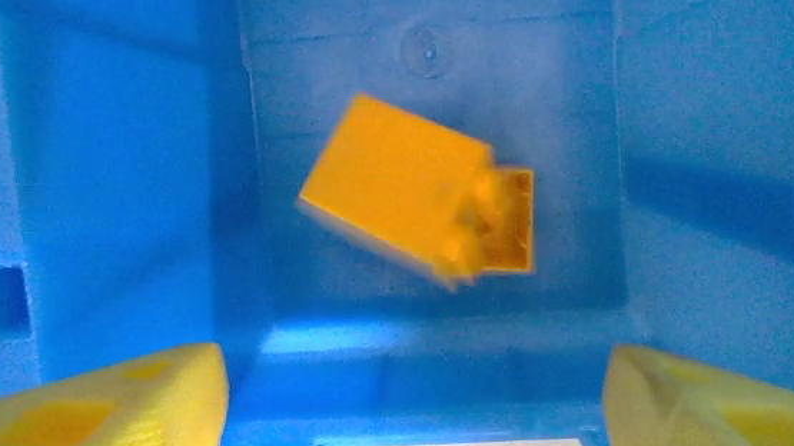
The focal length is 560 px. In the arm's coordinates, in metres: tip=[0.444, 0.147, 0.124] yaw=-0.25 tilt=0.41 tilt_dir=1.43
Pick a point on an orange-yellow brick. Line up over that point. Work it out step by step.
Orange-yellow brick: at (407, 203)
Where the gripper would land: (429, 249)
Gap right in the image ≈ -0.006 m
Gap up in the image ≈ 0.020 m
Image right, in the arm's axes = (cos(yaw), sin(yaw)) = (cos(-0.25), sin(-0.25)) = (0.969, -0.247)
Image up, in the arm's axes = (-sin(yaw), cos(yaw)) = (0.247, 0.969)
Move = gap right × image right + gap up × image up = -0.006 × (0.969, -0.247) + 0.020 × (0.247, 0.969) = (-0.001, 0.021) m
New position = tip + move = (0.444, 0.147) + (-0.001, 0.021) = (0.443, 0.168) m
Distance to move = √((-0.001)² + 0.021²) = 0.021 m
Lined up already (within 0.02 m)? 0.021 ≥ 0.02, so no
